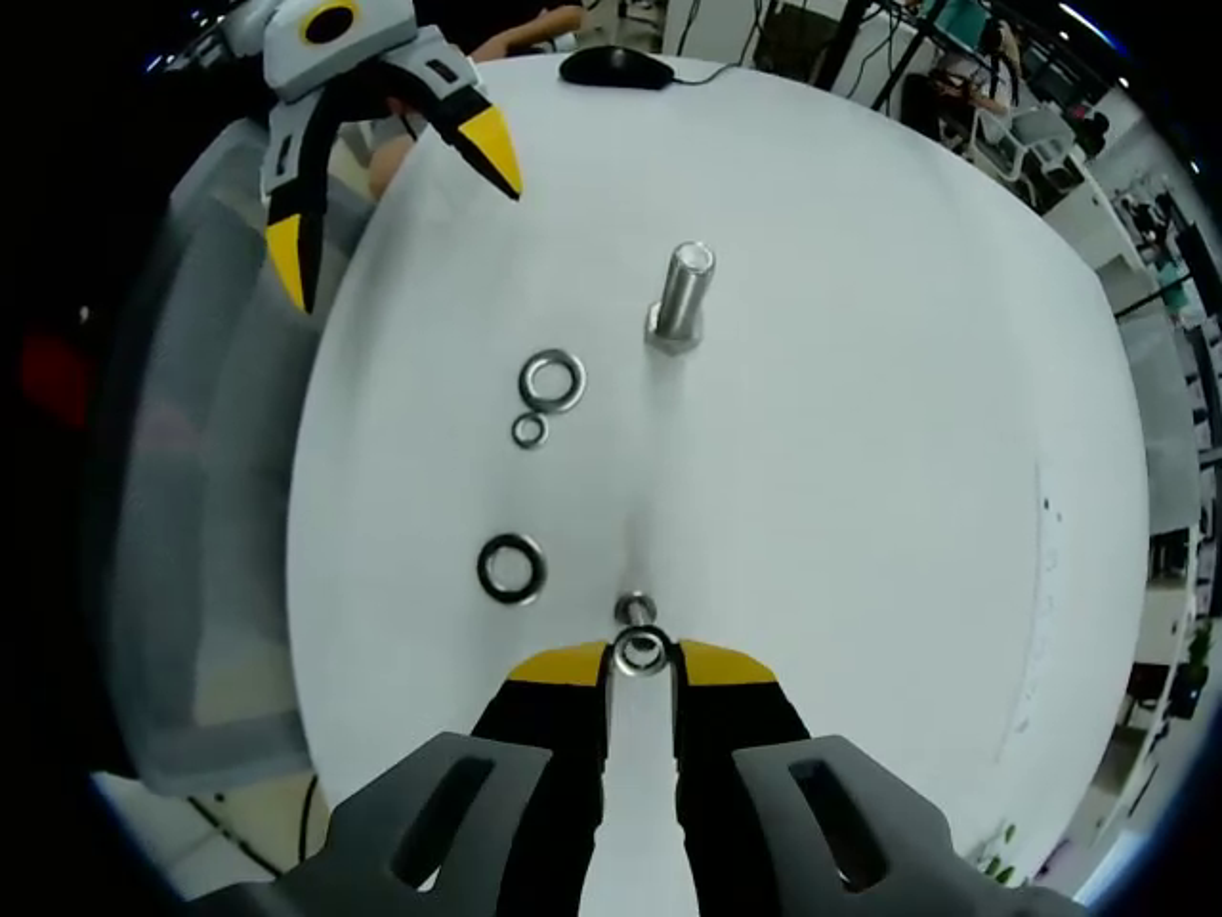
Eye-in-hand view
[INFO] breadth of the small washer at pixel [548, 358]: 3.5 cm
[INFO] the small washer at pixel [548, 358] camera range: 20.9 cm
